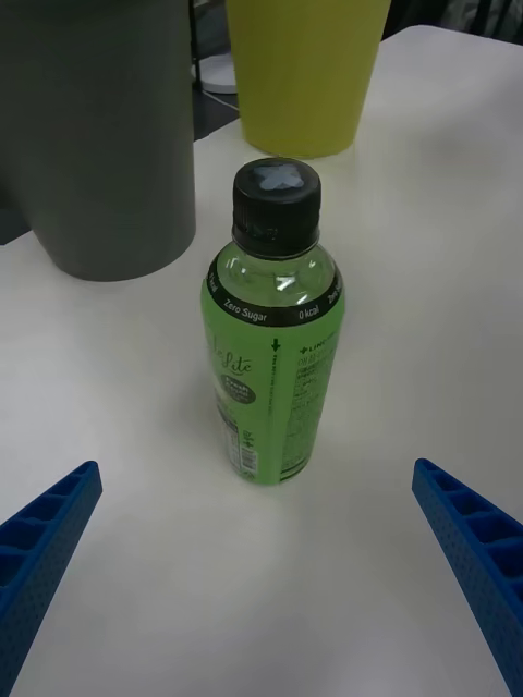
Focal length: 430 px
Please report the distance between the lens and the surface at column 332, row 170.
~53.3 cm
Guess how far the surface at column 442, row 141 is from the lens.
~57.9 cm
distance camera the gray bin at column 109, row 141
~30.7 cm
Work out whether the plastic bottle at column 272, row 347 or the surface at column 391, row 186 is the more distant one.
The surface at column 391, row 186
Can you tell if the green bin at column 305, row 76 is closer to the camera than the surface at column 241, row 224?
No
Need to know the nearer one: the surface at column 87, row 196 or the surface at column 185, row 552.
The surface at column 185, row 552
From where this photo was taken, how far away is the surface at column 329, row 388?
~33.7 cm
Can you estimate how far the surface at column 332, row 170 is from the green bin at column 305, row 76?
~10.9 cm
